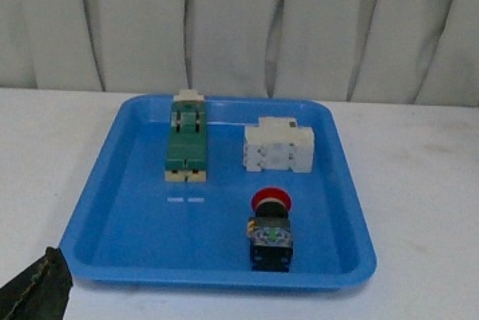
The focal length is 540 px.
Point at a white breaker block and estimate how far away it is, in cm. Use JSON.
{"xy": [277, 143], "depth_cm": 59.0}
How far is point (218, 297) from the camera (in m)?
0.44
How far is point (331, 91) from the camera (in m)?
0.75
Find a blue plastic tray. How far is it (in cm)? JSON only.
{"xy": [141, 228], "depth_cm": 51.7}
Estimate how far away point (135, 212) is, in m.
0.54
